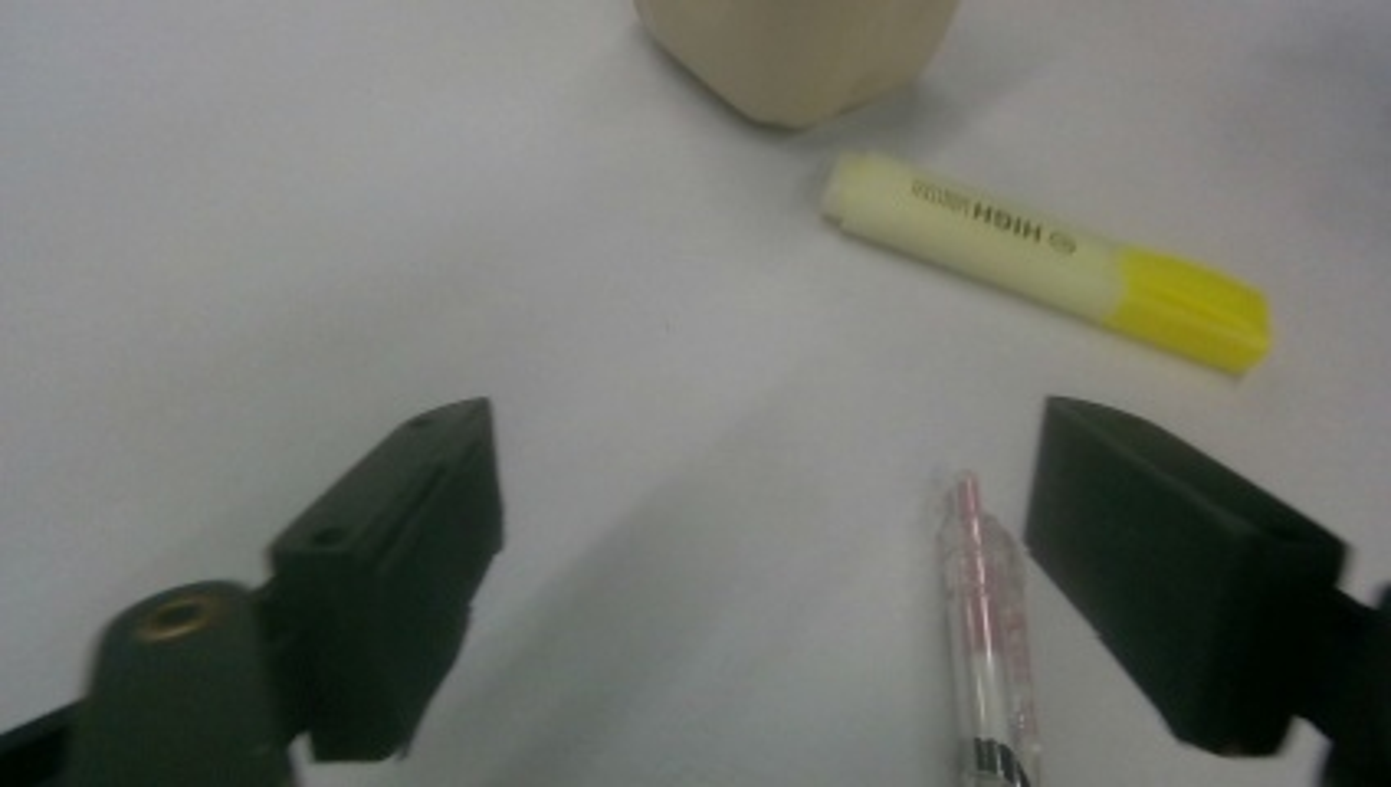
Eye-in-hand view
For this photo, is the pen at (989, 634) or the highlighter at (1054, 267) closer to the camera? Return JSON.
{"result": "pen"}
